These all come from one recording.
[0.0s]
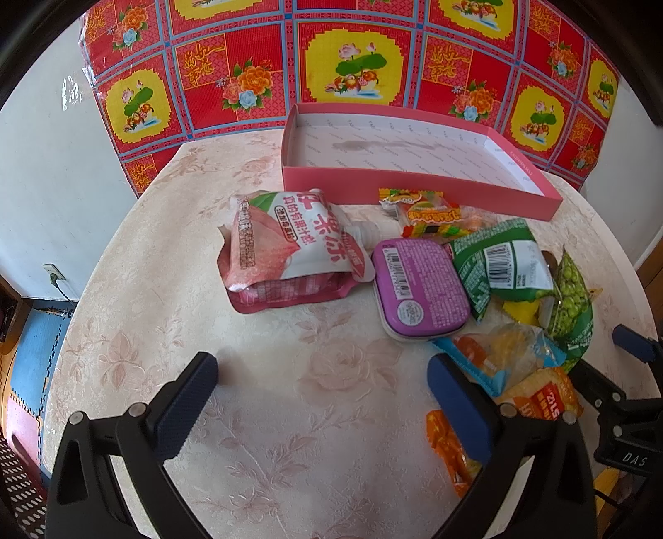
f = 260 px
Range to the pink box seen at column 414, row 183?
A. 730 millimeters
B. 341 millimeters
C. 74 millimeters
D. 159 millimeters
D.
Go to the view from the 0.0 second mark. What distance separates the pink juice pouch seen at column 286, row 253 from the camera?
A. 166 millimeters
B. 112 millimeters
B.
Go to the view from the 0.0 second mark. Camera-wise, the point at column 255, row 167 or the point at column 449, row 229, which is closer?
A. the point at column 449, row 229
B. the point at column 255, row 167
A.
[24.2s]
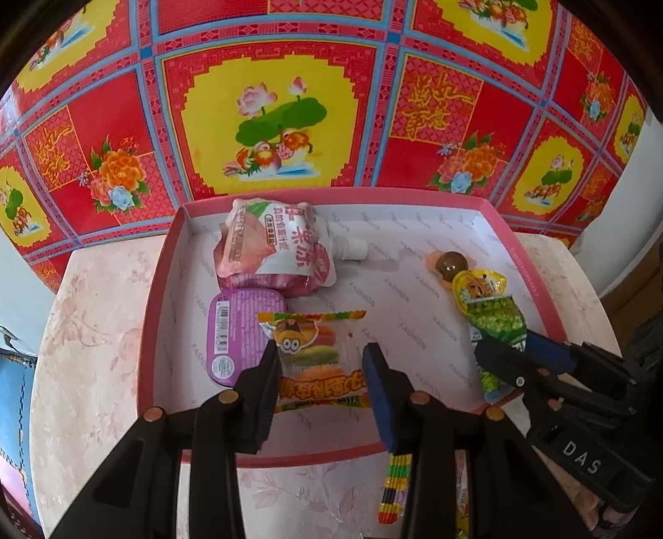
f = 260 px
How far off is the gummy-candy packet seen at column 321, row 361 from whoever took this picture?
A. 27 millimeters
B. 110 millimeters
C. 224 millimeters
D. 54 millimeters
B.
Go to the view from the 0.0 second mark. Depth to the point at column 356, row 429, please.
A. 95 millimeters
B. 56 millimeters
A.
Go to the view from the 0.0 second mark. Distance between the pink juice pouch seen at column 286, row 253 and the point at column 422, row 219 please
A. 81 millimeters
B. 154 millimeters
A.
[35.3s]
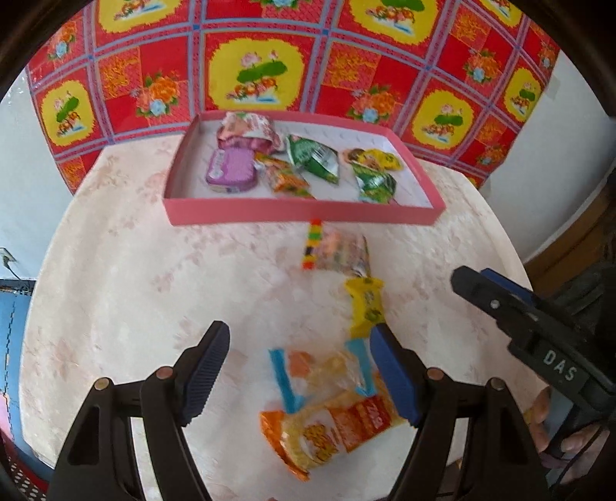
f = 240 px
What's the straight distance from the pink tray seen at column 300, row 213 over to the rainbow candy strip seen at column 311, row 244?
30 millimeters
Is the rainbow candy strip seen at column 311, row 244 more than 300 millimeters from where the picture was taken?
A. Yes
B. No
B.
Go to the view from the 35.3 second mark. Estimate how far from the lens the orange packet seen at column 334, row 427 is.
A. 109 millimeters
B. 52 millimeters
A.
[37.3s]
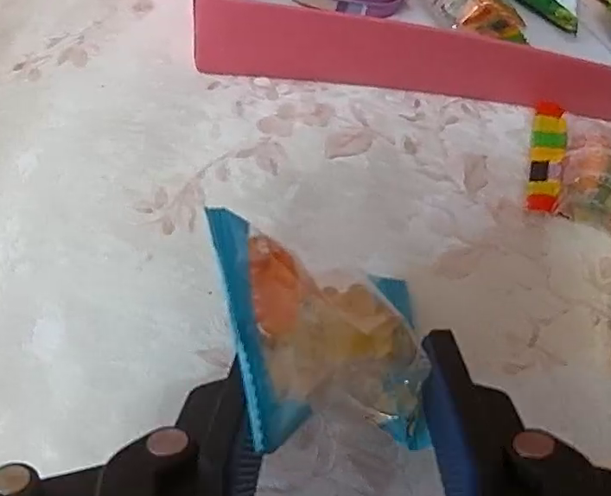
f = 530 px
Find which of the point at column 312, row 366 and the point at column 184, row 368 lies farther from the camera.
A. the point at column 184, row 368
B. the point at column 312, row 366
A.
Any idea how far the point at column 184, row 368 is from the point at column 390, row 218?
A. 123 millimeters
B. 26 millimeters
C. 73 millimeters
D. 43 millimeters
C.
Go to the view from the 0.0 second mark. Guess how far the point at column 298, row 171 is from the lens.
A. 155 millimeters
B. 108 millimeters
A.
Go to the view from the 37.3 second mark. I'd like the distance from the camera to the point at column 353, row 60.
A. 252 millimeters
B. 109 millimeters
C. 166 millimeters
C.
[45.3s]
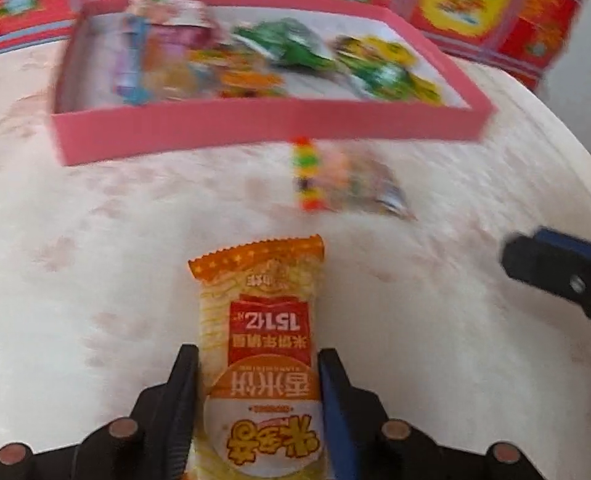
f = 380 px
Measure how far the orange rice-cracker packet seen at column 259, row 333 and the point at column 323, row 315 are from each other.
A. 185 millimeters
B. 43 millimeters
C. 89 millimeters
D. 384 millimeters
B.
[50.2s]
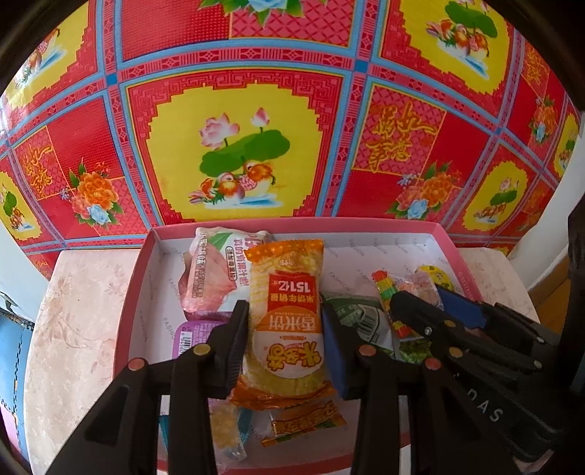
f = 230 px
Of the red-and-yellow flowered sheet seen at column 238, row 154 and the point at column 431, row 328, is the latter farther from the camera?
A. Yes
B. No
B.
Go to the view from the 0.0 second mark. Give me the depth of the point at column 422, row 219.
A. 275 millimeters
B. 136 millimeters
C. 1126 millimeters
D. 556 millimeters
B.
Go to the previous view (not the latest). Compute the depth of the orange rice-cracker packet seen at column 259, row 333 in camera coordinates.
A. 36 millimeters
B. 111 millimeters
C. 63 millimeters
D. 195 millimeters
B.
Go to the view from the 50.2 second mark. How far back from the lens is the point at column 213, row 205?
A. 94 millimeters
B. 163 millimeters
B.
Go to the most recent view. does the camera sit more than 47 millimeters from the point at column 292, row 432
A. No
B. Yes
B.
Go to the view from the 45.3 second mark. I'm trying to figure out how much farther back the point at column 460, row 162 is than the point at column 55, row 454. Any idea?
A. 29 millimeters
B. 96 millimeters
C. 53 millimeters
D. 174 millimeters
D.
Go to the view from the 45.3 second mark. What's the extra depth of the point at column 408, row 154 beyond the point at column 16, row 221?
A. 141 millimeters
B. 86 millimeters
B.
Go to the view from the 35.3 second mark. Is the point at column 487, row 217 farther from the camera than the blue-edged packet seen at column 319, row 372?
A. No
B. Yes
B.
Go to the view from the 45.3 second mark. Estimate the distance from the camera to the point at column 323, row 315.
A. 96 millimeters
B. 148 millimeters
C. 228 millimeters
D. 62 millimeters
B.
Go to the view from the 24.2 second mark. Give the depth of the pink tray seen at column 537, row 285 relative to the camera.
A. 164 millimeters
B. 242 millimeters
A.
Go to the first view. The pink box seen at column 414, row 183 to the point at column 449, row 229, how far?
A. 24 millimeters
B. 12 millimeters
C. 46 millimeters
C.
